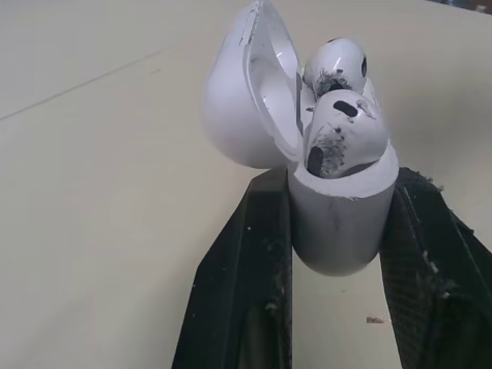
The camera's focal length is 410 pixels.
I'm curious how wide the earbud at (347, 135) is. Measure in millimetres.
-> 15mm
